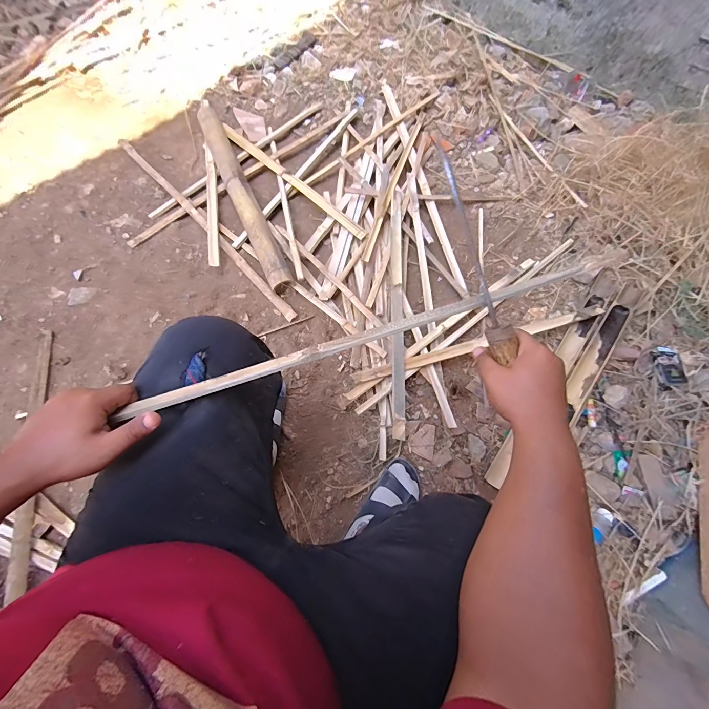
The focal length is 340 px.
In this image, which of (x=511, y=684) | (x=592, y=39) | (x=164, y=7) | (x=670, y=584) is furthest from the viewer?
(x=164, y=7)

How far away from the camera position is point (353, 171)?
3.640 feet

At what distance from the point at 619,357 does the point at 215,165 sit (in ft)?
4.462

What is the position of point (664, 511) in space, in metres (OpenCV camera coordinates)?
(0.702, 0.355, 0.763)

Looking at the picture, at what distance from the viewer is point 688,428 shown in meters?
0.865

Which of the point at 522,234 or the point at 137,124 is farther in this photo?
the point at 137,124

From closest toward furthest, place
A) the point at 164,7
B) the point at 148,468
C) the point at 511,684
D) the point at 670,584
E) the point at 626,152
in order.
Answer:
the point at 511,684
the point at 148,468
the point at 670,584
the point at 626,152
the point at 164,7

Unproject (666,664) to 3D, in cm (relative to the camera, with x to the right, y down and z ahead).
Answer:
(60.5, 60.2, 65.4)

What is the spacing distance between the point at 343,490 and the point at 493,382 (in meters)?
0.514

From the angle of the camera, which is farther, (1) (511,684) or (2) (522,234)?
(2) (522,234)

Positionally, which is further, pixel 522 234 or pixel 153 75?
pixel 153 75

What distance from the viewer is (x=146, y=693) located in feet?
0.717

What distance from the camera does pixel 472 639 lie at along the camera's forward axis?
286 millimetres

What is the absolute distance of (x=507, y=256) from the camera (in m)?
1.107

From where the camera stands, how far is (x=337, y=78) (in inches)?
53.41

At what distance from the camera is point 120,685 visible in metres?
0.207

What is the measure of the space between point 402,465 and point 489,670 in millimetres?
517

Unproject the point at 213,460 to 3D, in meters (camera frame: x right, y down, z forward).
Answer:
(-0.167, 0.126, 0.400)

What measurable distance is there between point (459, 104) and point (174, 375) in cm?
146.2

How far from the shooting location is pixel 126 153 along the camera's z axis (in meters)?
1.154

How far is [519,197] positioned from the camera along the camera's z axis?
118.8cm

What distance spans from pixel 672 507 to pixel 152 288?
141.0 centimetres

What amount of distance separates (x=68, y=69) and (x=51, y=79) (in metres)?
0.078
